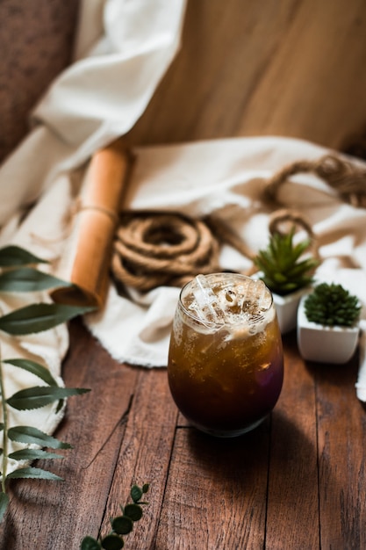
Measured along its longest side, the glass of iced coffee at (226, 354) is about 11.6 cm.
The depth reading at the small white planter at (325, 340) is 77.1 cm.
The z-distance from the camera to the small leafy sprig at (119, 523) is 62.5 cm.
